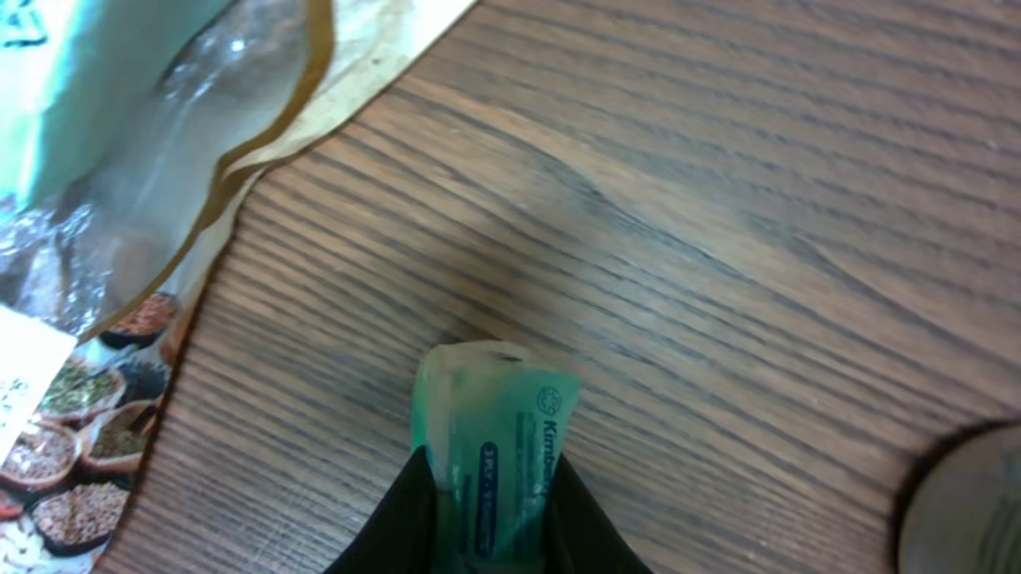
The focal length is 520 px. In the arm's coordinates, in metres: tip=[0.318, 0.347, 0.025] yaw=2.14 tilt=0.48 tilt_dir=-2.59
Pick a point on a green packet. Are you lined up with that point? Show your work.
Green packet: pixel (495, 404)
Spot straight below the gripper: (504, 474)
Offset right in the picture ~ -0.002 m
Offset up in the picture ~ 0.017 m
Picture right, in the arm's axes = (cos(yaw), sin(yaw)) = (cos(2.14), sin(2.14)) = (-0.539, 0.842)
Picture up, in the arm's axes = (-sin(yaw), cos(yaw)) = (-0.842, -0.539)
Move = offset right * picture right + offset up * picture up = -0.002 * (-0.539, 0.842) + 0.017 * (-0.842, -0.539) = (-0.013, -0.011) m
Goal = tip + move = (0.318, 0.347) + (-0.013, -0.011) = (0.305, 0.336) m
Distance to move = sqrt((-0.013)**2 + (-0.011)**2) = 0.017 m
Lined up (within 0.02 m)? 0.017 < 0.02, so yes
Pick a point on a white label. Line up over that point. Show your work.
White label: pixel (37, 348)
Spot straight below the gripper: (504, 474)
Offset right in the picture ~ -0.090 m
Offset up in the picture ~ 0.023 m
Picture right, in the arm's axes = (cos(yaw), sin(yaw)) = (cos(2.14), sin(2.14)) = (-0.539, 0.842)
Picture up, in the arm's axes = (-sin(yaw), cos(yaw)) = (-0.842, -0.539)
Move = offset right * picture right + offset up * picture up = -0.090 * (-0.539, 0.842) + 0.023 * (-0.842, -0.539) = (0.029, -0.088) m
Goal = tip + move = (0.318, 0.347) + (0.029, -0.088) = (0.347, 0.259) m
Distance to move = sqrt(0.029**2 + (-0.088)**2) = 0.093 m
Lined up before the move (within 0.02 m)? 0.093 >= 0.02, so no
